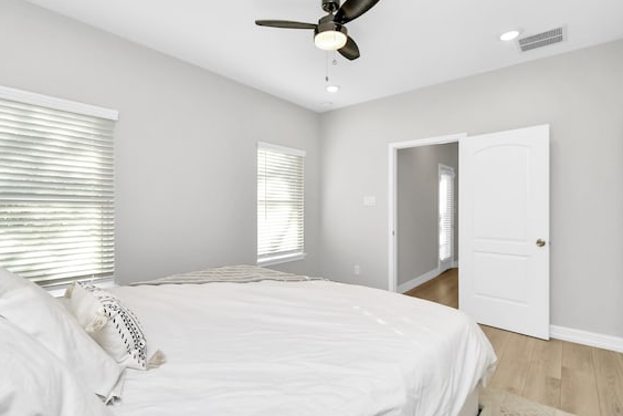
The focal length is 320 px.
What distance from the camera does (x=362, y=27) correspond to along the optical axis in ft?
8.62

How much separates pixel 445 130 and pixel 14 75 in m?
4.02

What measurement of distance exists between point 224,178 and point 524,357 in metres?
3.34

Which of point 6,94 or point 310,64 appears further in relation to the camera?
point 310,64

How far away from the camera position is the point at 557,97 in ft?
10.3

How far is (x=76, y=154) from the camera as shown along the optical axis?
2529 millimetres

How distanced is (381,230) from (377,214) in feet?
0.76

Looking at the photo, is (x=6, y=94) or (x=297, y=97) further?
(x=297, y=97)

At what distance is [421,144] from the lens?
4.02m

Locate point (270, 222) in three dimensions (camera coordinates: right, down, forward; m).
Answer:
(-0.54, 0.19, 4.18)

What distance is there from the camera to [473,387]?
1.47 meters

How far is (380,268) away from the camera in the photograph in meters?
4.37

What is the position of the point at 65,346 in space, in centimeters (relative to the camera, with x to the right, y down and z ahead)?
(-74, 42, 96)

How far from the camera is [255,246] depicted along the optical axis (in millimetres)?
3942

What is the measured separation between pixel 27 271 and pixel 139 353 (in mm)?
1797

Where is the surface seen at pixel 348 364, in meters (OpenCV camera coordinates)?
(0.13, 0.56, 1.16)

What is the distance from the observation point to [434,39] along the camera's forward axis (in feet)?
9.32

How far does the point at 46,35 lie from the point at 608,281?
5.10 metres

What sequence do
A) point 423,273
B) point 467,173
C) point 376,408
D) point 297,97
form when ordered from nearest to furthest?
point 376,408 → point 467,173 → point 297,97 → point 423,273

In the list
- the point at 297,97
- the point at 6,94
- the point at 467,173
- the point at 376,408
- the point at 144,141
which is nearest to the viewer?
the point at 376,408

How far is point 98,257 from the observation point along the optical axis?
105 inches

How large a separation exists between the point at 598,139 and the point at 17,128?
4.77 metres

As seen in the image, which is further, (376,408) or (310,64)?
(310,64)
